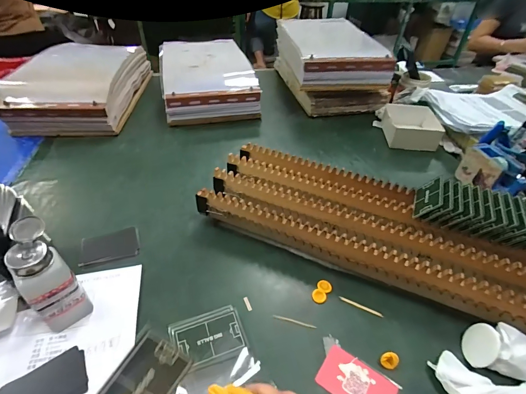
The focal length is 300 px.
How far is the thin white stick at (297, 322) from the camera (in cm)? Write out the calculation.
Endpoints: (273, 315), (316, 328)
Real size ≈ 6.4 cm
Size in pixels = √((316 - 273)² + (328 - 315)²) = 45 px
Distance = focal length × real size / size in pixels = 300 × 6.4 / 45 = 42.7 cm
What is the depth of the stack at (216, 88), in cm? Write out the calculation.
Endpoints: (160, 83), (259, 83)
Real size ≈ 30.7 cm
Size in pixels = 259 - 160 = 99 px
Distance = focal length × real size / size in pixels = 300 × 30.7 / 99 = 93.0 cm
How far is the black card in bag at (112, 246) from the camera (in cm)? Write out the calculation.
Endpoints: (80, 253), (139, 240)
Real size ≈ 10.4 cm
Size in pixels = √((139 - 80)² + (253 - 240)²) = 60 px
Distance = focal length × real size / size in pixels = 300 × 10.4 / 60 = 52.0 cm
